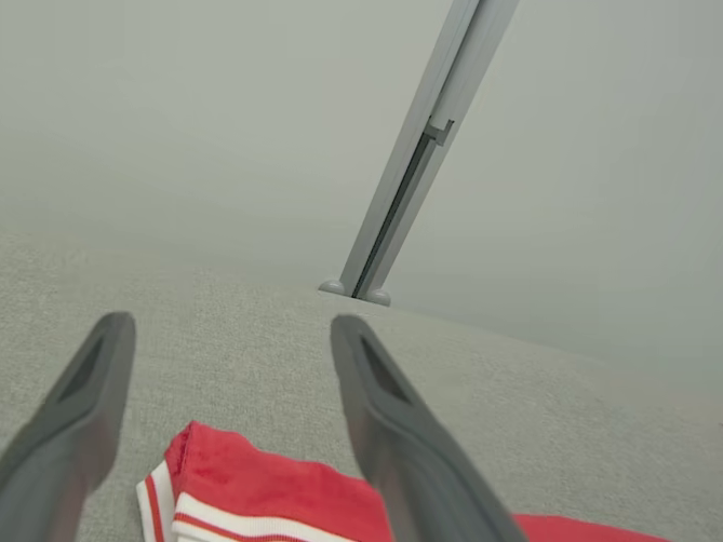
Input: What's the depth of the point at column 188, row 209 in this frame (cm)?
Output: 70.4 centimetres
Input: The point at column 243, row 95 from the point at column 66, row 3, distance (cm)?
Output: 23.0 centimetres
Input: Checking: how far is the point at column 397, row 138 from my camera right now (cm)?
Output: 71.9 centimetres
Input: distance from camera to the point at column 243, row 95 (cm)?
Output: 65.2 centimetres
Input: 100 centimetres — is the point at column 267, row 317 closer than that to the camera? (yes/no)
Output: yes
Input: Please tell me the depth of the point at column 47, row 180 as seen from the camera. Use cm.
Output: 64.6 centimetres
